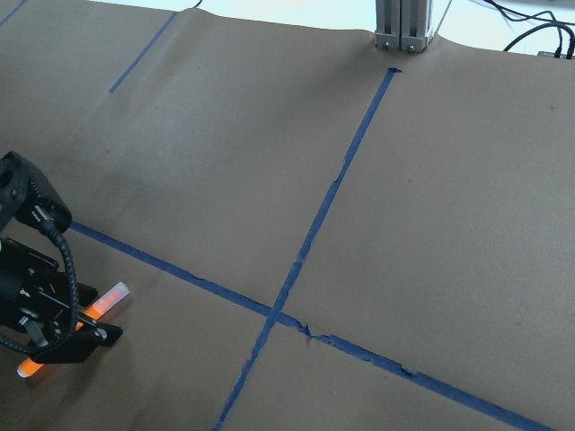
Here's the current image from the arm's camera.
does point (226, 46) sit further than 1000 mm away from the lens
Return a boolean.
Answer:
False
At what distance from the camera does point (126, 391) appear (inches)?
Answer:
15.7 in
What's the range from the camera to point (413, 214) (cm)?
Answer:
42.5 cm
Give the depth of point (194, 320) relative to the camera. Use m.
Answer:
0.420 m
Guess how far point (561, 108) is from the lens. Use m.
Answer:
0.449 m
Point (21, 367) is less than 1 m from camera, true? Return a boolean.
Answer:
True
